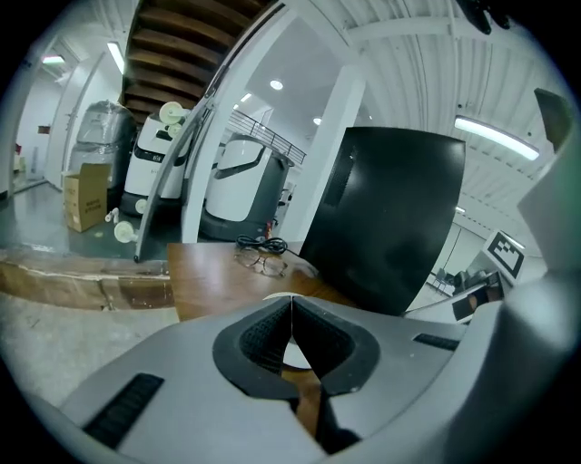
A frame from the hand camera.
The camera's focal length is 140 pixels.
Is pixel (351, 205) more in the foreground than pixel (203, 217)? Yes.
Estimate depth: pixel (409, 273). ~0.260 m.
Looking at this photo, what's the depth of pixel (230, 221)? ~1.243 m.
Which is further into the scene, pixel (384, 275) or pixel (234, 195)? Pixel (234, 195).
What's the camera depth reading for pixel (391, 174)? ~0.293 m.
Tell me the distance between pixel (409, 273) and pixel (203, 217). ~1.469 m.
